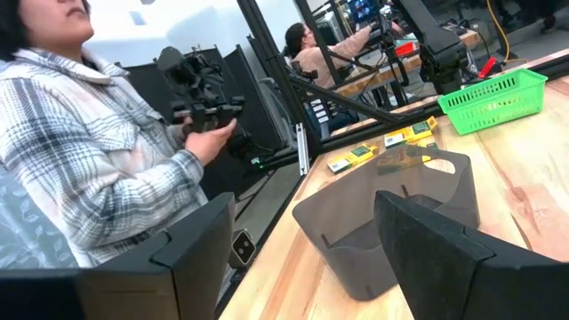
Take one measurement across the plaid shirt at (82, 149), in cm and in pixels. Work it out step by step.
Actual size: about 33.5 cm
Edges: (27, 191), (145, 102)
Apparent size = sqrt((145 - 27)^2 + (191 - 102)^2) = 148 px
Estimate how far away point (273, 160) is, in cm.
85.0
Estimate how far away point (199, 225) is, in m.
0.075
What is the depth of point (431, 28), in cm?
63.0
